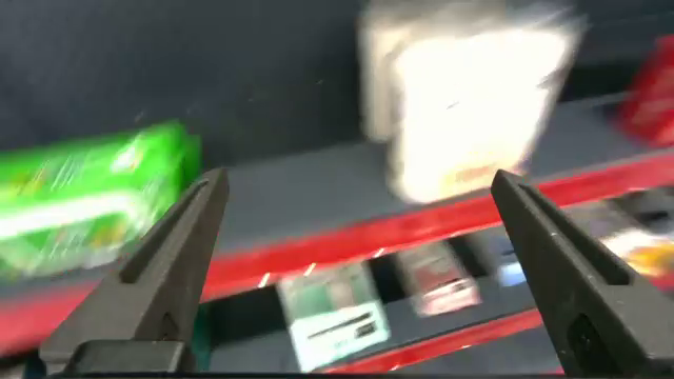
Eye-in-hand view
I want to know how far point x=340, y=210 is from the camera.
38.4 cm
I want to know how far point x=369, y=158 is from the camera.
44.8 cm
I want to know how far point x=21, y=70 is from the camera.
45.6 cm
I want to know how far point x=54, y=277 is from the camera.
32.9 cm
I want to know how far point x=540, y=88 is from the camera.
32.0 cm
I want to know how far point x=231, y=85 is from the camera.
52.9 cm
